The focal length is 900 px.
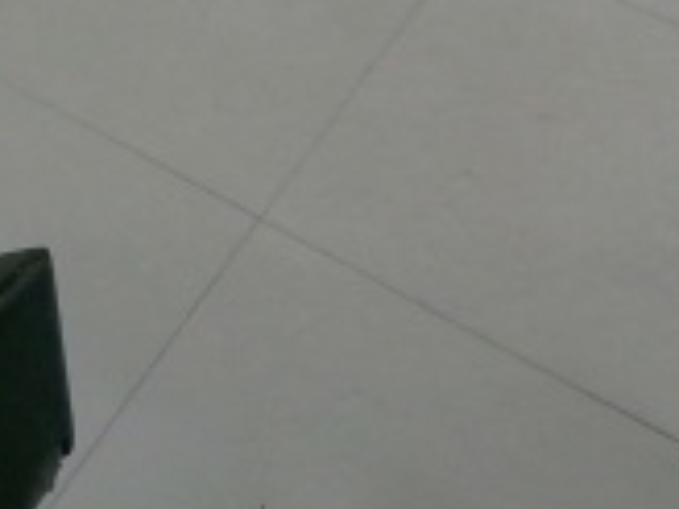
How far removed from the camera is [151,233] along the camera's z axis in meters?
0.196

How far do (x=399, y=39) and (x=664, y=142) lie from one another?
2.59 inches

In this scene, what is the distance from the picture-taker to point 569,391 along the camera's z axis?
173mm

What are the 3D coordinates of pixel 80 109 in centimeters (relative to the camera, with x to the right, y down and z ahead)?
(-5.8, -3.3, 21.0)

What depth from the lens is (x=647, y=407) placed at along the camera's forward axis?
0.170 metres

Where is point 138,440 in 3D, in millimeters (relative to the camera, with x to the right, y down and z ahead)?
(-38, 36, 177)

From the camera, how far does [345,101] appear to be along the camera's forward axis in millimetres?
206

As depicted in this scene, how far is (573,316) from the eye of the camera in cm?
17.9

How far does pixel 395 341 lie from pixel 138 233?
0.060m

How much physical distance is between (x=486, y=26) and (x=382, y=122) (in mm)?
36

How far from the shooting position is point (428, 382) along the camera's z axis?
0.579 feet

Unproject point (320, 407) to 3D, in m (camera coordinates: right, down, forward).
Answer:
(-0.003, 0.030, 0.177)

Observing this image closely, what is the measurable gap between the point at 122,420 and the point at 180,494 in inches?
0.75

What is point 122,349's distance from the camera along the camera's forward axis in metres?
0.185

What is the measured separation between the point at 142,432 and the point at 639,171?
0.116 m

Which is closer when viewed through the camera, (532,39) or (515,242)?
(515,242)

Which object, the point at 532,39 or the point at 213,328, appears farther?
the point at 532,39

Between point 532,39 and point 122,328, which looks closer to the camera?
point 122,328

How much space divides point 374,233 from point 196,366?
4.5 cm

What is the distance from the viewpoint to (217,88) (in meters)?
0.210

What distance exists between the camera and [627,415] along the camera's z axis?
170 mm
